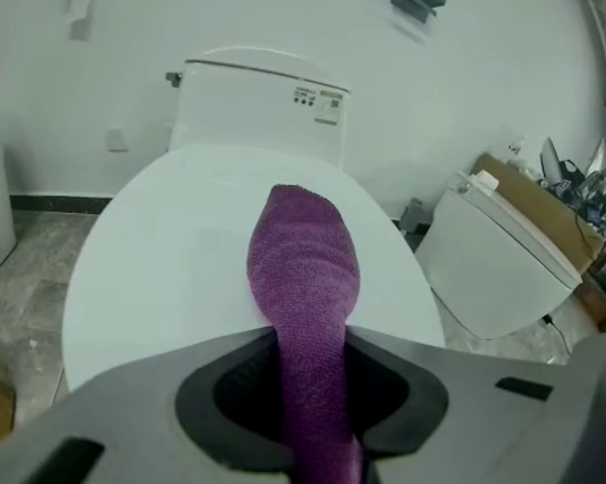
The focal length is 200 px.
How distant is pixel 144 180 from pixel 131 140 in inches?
24.81

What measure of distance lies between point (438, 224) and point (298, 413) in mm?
979

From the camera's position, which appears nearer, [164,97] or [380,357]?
[380,357]

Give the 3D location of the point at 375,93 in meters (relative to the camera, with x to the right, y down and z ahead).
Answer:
(0.275, -0.565, 0.623)

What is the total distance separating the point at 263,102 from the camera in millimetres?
353

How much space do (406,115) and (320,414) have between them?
0.973 metres

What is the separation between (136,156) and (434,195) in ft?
4.822

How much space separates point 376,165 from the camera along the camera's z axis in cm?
84.4

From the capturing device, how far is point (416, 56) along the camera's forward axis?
0.527m

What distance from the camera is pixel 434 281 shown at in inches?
33.60

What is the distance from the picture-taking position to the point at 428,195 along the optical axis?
3.342ft

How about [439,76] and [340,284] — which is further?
[439,76]

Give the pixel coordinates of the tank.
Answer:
[259, 103]

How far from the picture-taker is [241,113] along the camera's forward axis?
1.158 ft

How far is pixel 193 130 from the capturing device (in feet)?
1.121

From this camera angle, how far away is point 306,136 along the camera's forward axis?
1.346 ft

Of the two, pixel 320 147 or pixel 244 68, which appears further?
pixel 320 147

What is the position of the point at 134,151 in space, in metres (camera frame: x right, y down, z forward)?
(-0.636, -0.331, 0.579)
